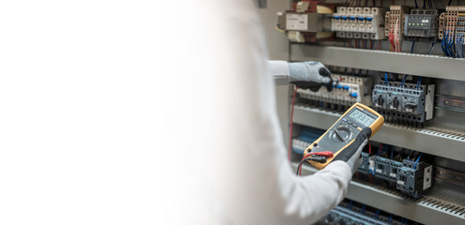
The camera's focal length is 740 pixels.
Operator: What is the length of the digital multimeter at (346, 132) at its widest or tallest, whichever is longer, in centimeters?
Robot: 19.2 cm
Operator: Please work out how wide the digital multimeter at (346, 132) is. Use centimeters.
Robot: 7.9 cm
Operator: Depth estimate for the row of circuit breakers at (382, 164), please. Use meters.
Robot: 1.910 m
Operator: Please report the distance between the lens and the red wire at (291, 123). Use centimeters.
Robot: 209.2 cm
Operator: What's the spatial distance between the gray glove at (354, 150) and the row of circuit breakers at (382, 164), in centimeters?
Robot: 33.8 cm
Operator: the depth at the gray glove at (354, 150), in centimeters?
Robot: 159.9 cm
